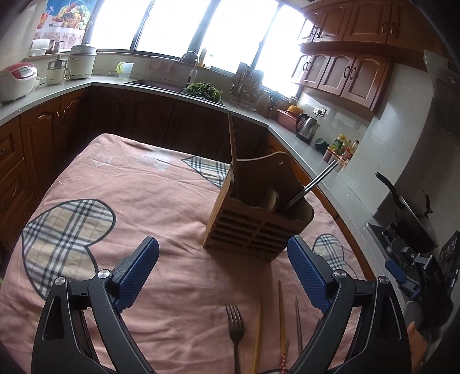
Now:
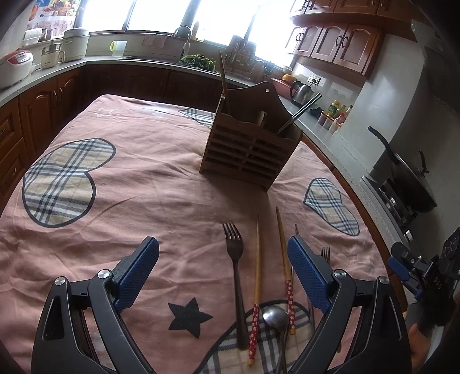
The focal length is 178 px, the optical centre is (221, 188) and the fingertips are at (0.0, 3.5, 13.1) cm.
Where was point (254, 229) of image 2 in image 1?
[255, 308]
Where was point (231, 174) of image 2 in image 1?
[235, 250]
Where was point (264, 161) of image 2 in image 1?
[271, 240]
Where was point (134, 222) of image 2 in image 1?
[141, 309]
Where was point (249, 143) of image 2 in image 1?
[258, 226]
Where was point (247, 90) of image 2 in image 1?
[259, 162]
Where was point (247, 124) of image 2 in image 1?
[257, 209]
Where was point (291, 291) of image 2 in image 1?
[285, 362]
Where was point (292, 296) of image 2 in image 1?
[284, 366]
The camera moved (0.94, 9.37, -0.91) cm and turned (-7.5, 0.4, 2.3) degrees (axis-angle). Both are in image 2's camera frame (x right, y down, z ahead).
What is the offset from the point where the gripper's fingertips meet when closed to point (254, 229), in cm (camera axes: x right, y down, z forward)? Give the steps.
Same point in image 1: (255, 308)
Lens distortion: too large to triangulate
Depth by eye ≈ 26.2 cm
Right of the camera ≈ 5.0 cm
Down from the camera ≈ 6.1 cm
From the fingertips = (right, down, depth) − fingertips = (5.0, 6.1, 26.2) − (0.0, 3.5, 13.1) = (5.0, 2.6, 13.1) cm
Would closing now pinch that exact spot? no
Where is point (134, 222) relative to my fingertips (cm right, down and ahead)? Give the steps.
Same point in image 1: (141, 309)
Lens distortion: too large to triangulate
Depth by eye ≈ 20.0 cm
Right of the camera ≈ -10.7 cm
Down from the camera ≈ 4.2 cm
From the fingertips = (right, down, depth) − fingertips = (-10.7, 4.2, 20.0) − (0.0, 3.5, 13.1) = (-10.7, 0.7, 6.9) cm
Would closing now pinch that exact spot? no
